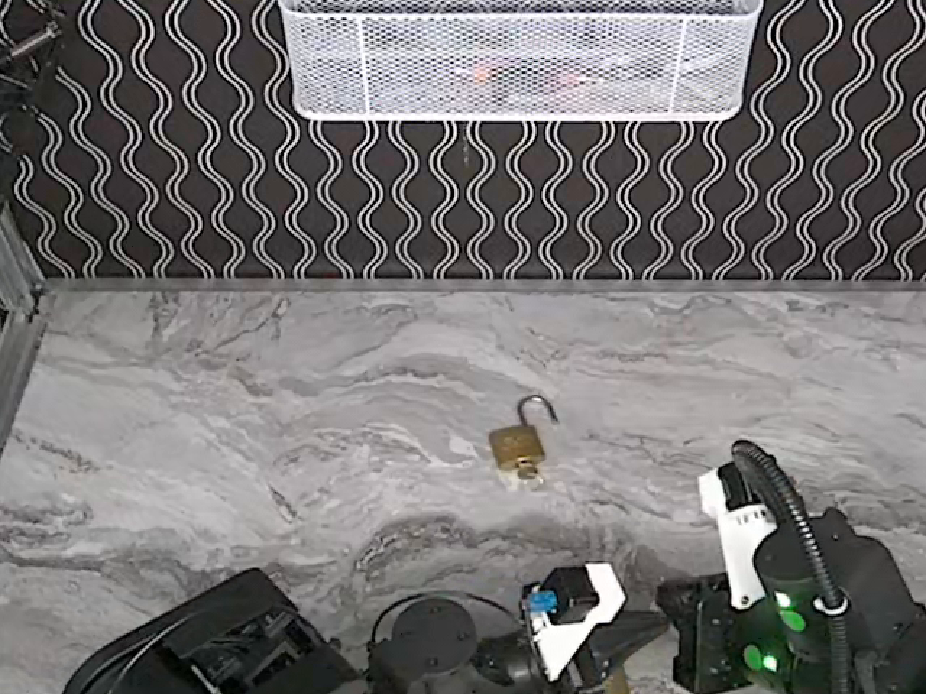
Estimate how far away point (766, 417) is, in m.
1.118
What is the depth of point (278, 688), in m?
0.533
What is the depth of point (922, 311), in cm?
121.3
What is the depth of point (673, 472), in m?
1.070
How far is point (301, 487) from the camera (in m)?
1.063
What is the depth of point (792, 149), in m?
1.137
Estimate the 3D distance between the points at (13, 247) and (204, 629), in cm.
80.1
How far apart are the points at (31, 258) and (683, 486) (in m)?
0.777
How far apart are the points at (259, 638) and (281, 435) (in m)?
0.527
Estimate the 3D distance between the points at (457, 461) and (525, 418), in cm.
8.6
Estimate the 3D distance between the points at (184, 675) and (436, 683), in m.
0.213
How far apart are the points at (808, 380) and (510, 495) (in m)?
0.346
